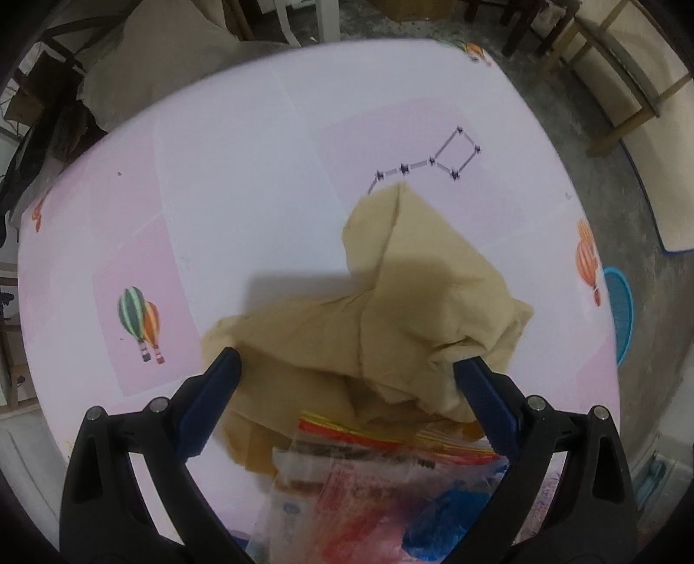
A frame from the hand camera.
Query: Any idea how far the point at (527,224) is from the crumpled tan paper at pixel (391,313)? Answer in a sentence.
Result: I'd say 0.101 m.
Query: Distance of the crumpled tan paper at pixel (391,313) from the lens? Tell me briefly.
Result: About 0.110 m from the camera.
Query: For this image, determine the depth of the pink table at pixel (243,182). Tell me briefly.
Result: Roughly 0.135 m from the viewpoint.
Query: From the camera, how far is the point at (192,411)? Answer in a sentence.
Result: It's roughly 0.066 m from the lens.
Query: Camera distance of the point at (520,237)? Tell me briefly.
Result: 0.129 m from the camera.
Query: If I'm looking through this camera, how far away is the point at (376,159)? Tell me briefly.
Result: Close to 0.134 m.
